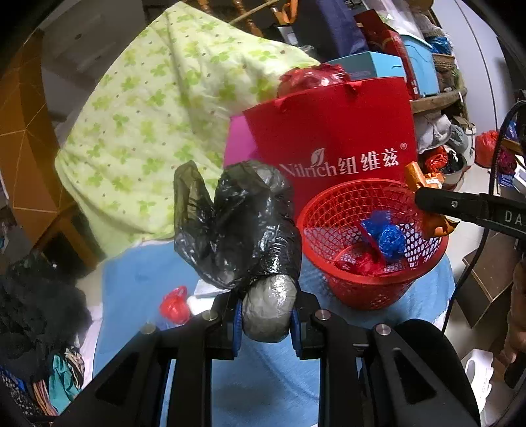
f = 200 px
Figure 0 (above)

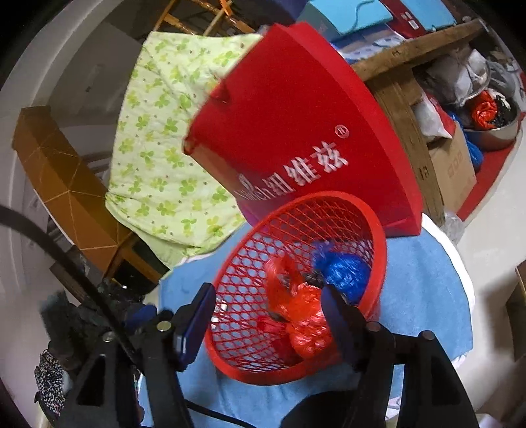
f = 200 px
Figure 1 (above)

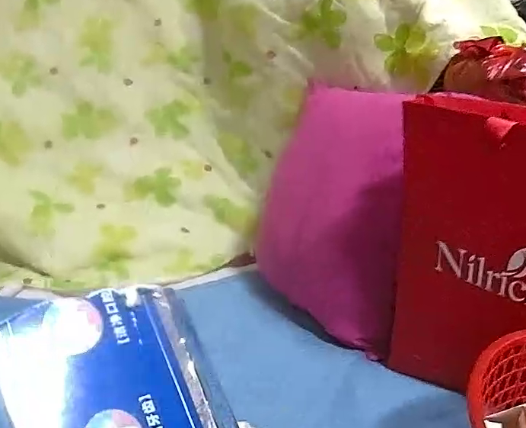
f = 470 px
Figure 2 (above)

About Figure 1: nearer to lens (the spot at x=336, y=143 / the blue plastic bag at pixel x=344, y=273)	spot at x=336, y=143
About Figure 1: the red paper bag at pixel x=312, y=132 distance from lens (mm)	198
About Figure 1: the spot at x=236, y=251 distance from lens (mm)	311
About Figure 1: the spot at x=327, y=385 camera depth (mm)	194
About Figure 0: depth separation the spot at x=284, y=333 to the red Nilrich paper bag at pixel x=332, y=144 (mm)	239
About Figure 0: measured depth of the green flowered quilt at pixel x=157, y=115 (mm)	869
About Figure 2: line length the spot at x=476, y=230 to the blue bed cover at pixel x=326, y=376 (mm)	263
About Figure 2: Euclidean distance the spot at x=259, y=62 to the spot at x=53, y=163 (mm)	506
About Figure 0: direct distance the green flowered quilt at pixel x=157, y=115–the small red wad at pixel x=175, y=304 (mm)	996
